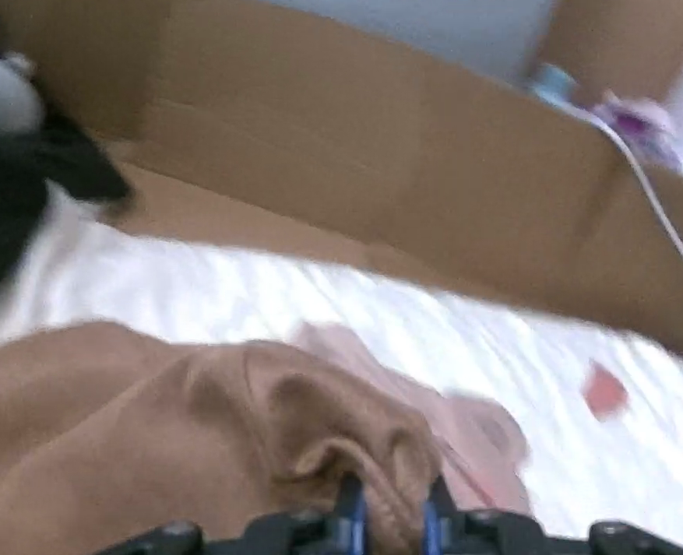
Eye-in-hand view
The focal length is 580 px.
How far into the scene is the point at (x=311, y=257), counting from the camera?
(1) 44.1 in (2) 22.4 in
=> (2) 22.4 in
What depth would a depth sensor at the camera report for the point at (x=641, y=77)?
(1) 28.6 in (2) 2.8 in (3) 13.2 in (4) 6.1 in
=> (1) 28.6 in
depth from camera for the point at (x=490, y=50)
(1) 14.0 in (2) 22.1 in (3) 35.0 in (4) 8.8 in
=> (2) 22.1 in
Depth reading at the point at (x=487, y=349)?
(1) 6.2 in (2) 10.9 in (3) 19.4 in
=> (3) 19.4 in
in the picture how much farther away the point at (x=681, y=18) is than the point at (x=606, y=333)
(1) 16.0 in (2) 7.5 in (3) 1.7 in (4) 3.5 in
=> (4) 3.5 in
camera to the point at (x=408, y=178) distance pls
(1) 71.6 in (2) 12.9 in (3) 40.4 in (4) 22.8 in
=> (4) 22.8 in
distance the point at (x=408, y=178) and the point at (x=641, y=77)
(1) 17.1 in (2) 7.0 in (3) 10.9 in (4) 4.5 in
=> (1) 17.1 in
